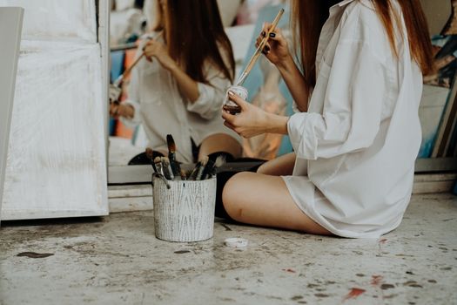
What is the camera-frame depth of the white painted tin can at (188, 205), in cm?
229.9
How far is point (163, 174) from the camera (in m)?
2.28
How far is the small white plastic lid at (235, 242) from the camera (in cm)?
229.5
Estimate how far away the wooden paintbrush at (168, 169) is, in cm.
228.1
